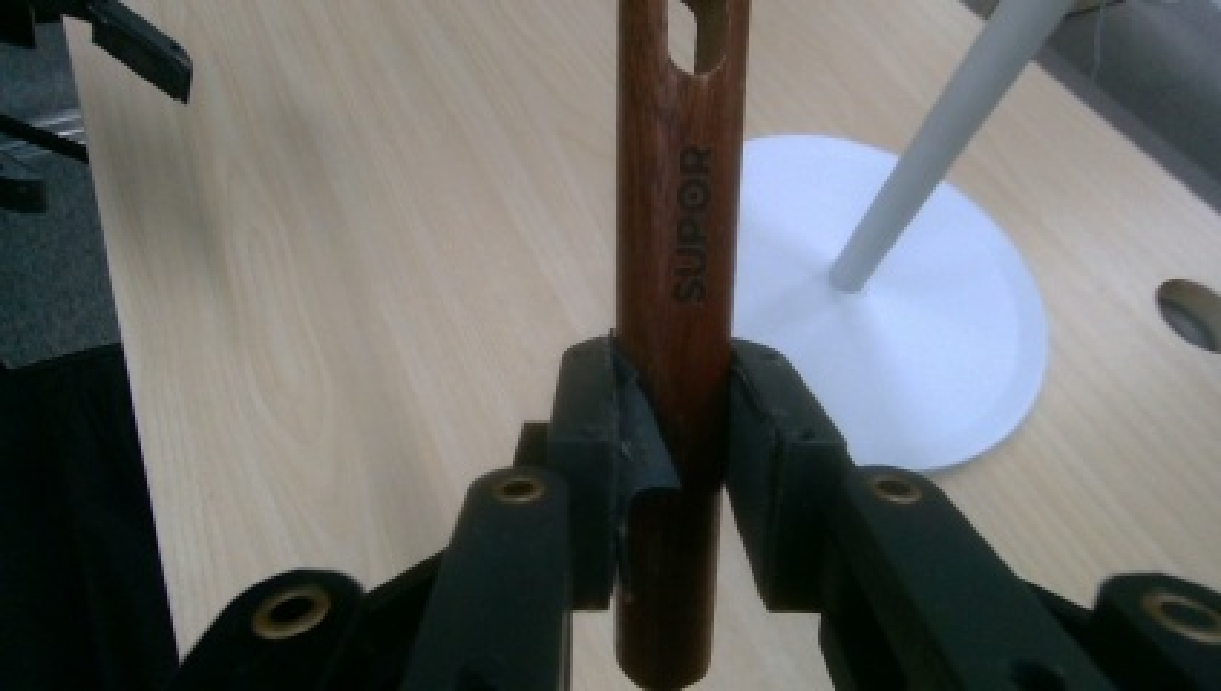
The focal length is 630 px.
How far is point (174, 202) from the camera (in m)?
0.320
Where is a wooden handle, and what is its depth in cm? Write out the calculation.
Pixel: (681, 107)
Opposite edges: (620, 342), (730, 344)
Apparent span = sqrt((730 - 620)**2 + (344 - 342)**2) = 110 px
Actual span ~ 1.6 cm
Distance = focal length * actual span / apparent span = 630 * 1.6 / 110 = 9.2 cm
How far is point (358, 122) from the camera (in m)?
0.361
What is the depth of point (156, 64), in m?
0.260
